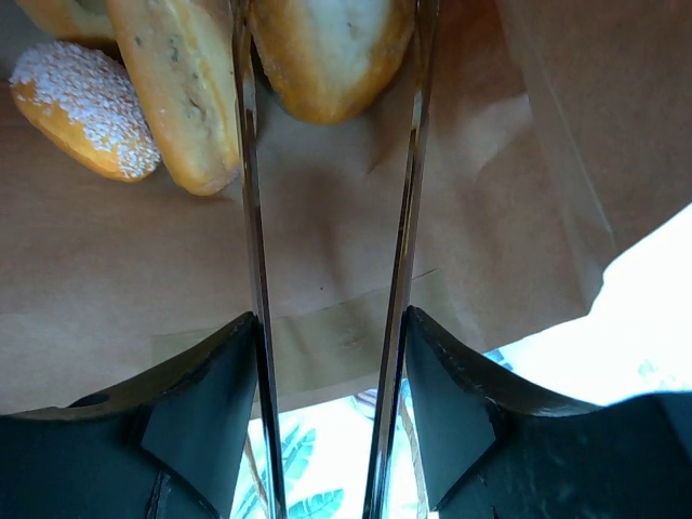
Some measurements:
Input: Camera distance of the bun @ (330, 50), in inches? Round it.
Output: The camera is 7 inches from the bun @ (330, 50).
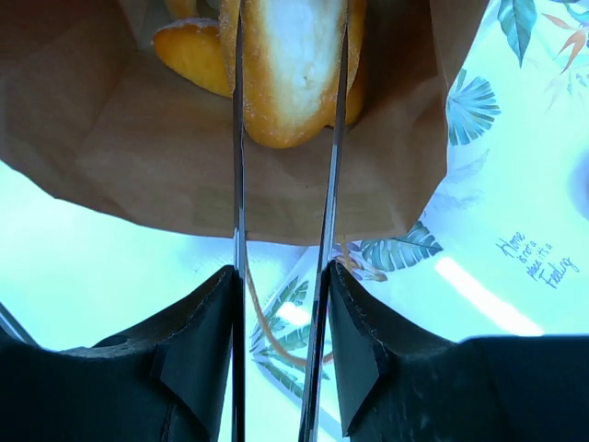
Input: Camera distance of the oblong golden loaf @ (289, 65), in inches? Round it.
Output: The camera is 8 inches from the oblong golden loaf @ (289, 65).
